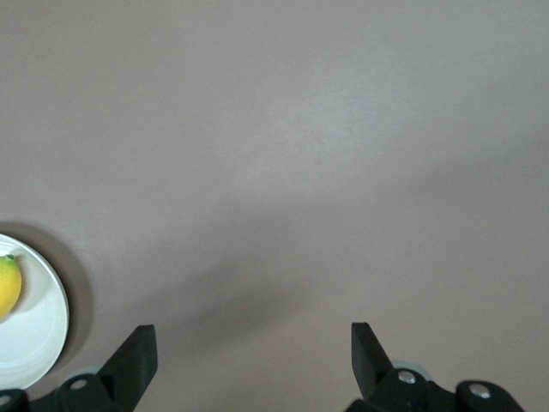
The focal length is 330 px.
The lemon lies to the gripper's left.
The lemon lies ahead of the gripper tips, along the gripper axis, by 20.2 cm.
